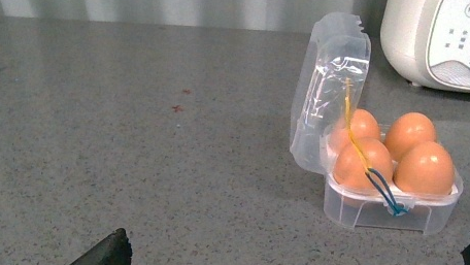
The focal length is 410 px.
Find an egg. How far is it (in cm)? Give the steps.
Location: (425, 169)
Opposite edges: (396, 168), (454, 168)
Span in the image = 454 - 396 = 58 px
Physical span ≈ 4.0 cm
Distance from the camera = focal length × physical span / span in the image = 410 × 4.0 / 58 = 28.3 cm
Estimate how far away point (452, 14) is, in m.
0.469
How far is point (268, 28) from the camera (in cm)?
75.6
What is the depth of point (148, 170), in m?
0.362
